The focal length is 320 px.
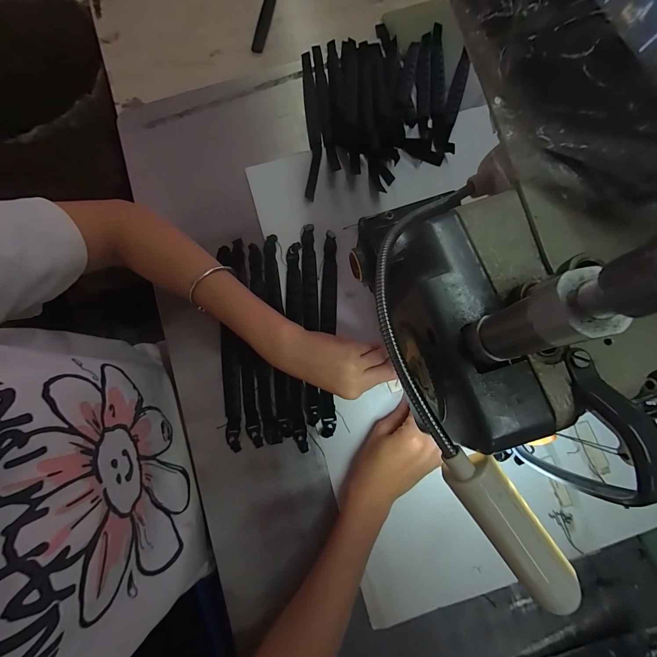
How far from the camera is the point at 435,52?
0.46m

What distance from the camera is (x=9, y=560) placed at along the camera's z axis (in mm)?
182

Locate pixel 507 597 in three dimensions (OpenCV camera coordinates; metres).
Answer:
(0.175, 0.264, 0.313)

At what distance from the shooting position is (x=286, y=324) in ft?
1.02

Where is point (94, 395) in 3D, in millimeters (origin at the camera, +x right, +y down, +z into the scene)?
(-193, 56, 263)

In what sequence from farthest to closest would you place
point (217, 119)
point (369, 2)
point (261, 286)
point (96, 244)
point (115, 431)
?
point (369, 2) → point (217, 119) → point (261, 286) → point (96, 244) → point (115, 431)

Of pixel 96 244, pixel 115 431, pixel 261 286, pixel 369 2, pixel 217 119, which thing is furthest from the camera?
pixel 369 2

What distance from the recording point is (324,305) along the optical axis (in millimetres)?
372

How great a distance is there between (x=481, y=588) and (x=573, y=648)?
3.58 inches

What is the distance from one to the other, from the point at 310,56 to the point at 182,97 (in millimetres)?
191

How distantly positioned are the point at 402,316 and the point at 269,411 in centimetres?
24.4

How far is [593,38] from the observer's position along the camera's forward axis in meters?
0.13

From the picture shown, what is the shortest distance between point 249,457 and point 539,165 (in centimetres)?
34.4

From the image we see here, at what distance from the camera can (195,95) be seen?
445 mm

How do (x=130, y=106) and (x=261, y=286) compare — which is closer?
(x=261, y=286)

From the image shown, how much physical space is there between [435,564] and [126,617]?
273 mm

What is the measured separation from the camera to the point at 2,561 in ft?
0.59

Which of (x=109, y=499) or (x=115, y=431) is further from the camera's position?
(x=115, y=431)

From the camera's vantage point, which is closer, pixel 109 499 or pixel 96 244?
pixel 109 499

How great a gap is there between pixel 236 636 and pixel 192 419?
0.24 m

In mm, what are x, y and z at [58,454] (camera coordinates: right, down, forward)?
(-180, 84, 213)

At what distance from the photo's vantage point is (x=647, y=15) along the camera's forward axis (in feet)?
0.38

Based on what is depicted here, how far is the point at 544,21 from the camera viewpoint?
135mm
